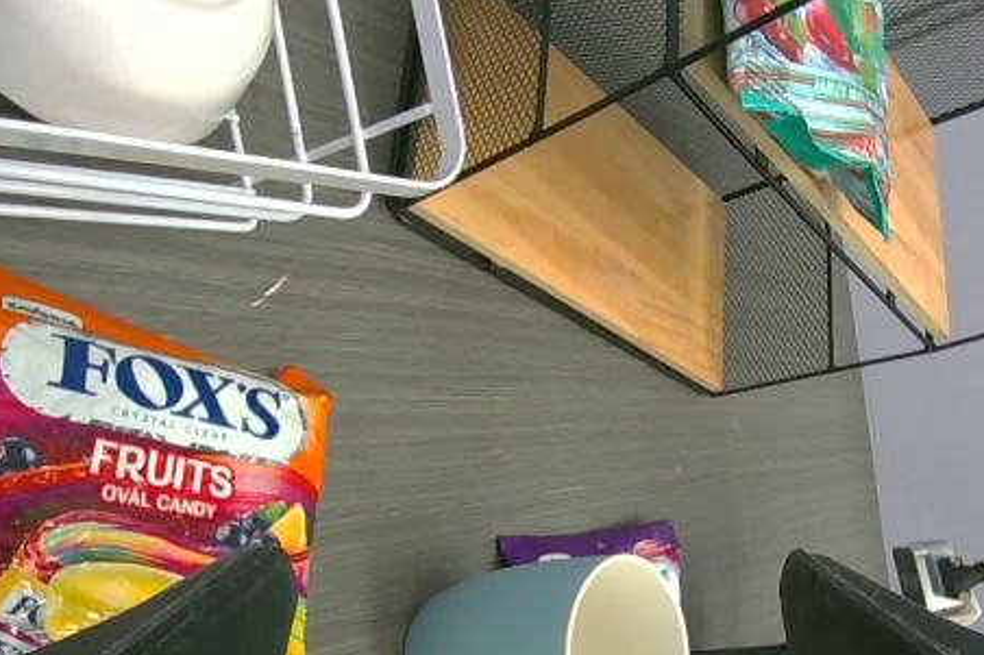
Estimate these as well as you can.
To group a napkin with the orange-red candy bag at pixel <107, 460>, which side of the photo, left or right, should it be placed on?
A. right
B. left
B
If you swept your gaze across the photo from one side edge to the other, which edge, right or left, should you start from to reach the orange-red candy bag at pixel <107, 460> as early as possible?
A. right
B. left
B
